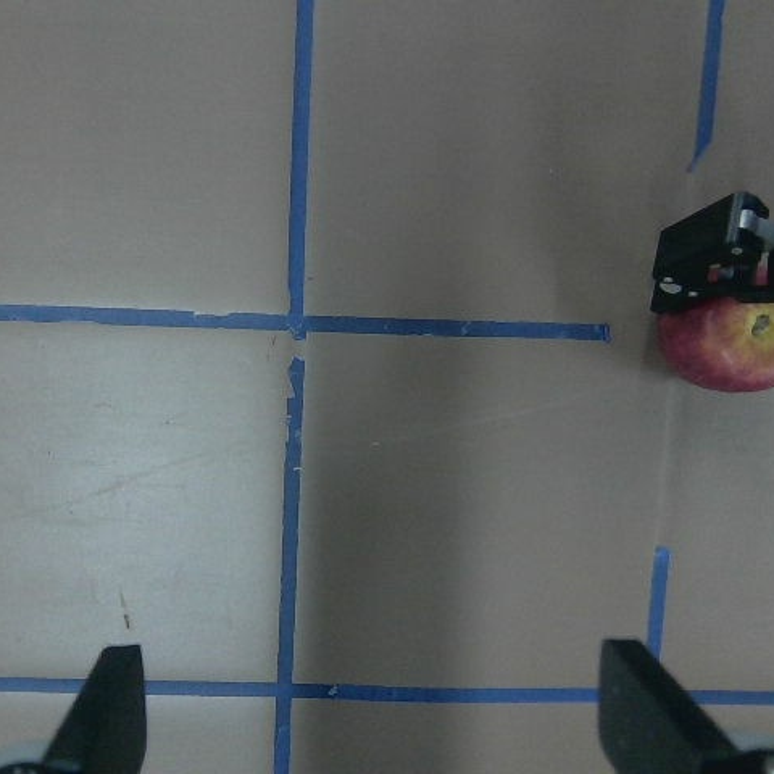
Q1. How far above or below the gripper's pointing line is the apple in the wrist camera image, in millimeters?
A1. Jog 53 millimeters up.

Q2. What left-right shift would put the TCP in line with the apple, in millimeters?
A2. It comes to 212 millimeters right.

